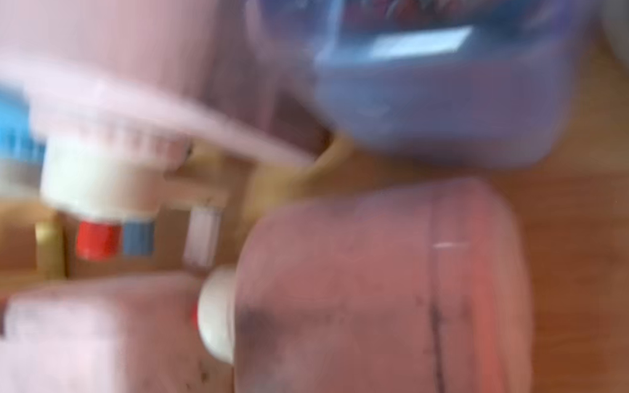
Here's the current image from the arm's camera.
**How much distance separates the camera from the spot at pixel <604, 191>?
a: 0.177 meters b: 0.106 meters**
b: 0.106 meters

**How much distance separates the camera from the spot at pixel <580, 371>?
a: 0.103 meters b: 0.055 meters**
a: 0.103 meters

**How much distance separates the camera from the spot at pixel <223, 42>?
a: 0.051 meters b: 0.028 meters c: 0.092 meters**
c: 0.092 meters

**How much distance separates the camera from the spot at pixel <394, 385>?
a: 0.073 meters b: 0.038 meters c: 0.139 meters**
a: 0.073 meters

**How much distance separates the camera from the spot at pixel <272, 190>?
a: 0.155 meters b: 0.080 meters**
a: 0.155 meters

**How much distance separates the camera from the spot at pixel <575, 204>?
a: 0.109 meters b: 0.055 meters**
a: 0.109 meters

**What's the 3D distance the spot at pixel <394, 385> to the spot at pixel <604, 191>?
a: 0.045 meters b: 0.079 meters**
b: 0.079 meters

